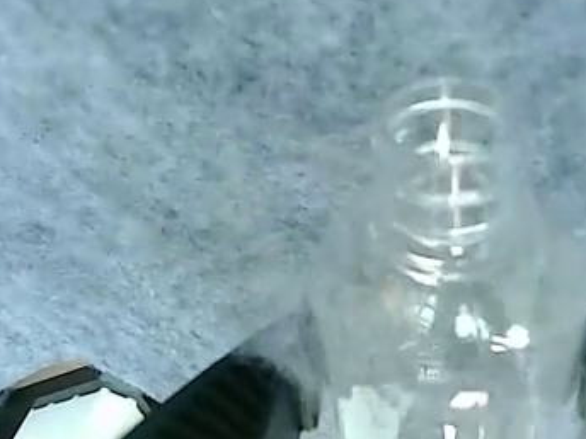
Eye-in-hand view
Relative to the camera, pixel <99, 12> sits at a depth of 11.5 centimeters.
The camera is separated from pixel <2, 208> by 16.3 centimeters.
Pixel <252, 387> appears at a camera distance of 11.3 centimeters.
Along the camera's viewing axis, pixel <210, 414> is 10.7 centimeters out.
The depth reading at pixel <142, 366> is 19.7 centimeters.
